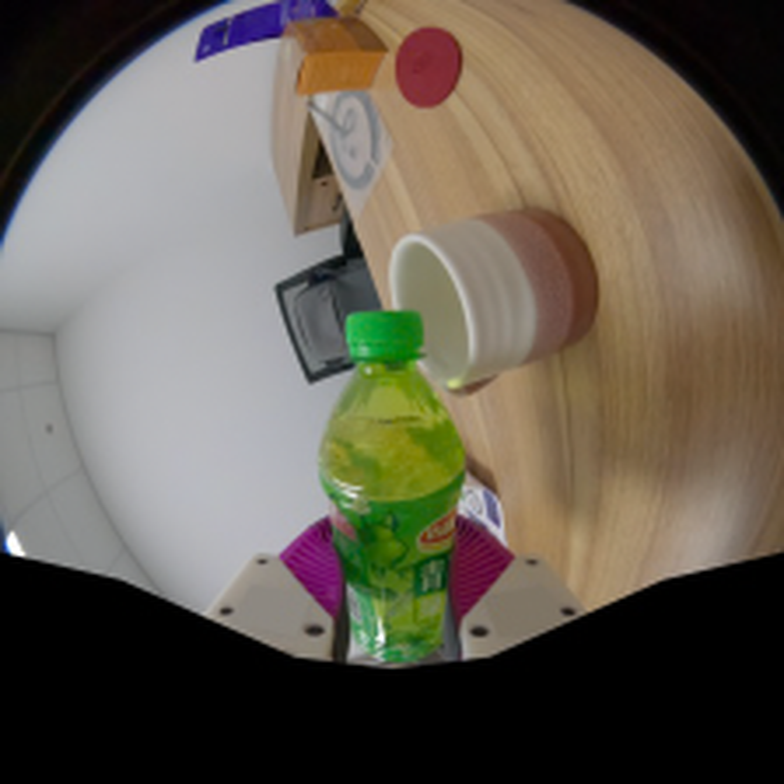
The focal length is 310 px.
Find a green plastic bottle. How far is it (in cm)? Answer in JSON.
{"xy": [390, 460], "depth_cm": 9.0}
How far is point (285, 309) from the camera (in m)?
1.096
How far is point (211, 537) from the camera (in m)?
1.368
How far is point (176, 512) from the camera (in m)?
1.290
